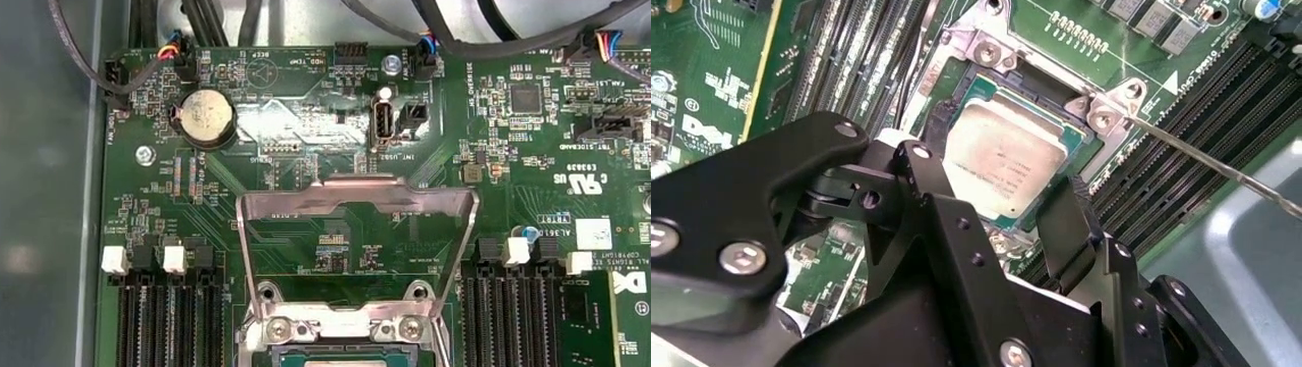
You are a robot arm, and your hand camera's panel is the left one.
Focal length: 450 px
Checking: how far is the coin battery at (206, 118) from my camera right now?
0.168m
Does a 0.01m opening suffice to grasp the coin battery at (206, 118) across its width? Return a boolean.
false
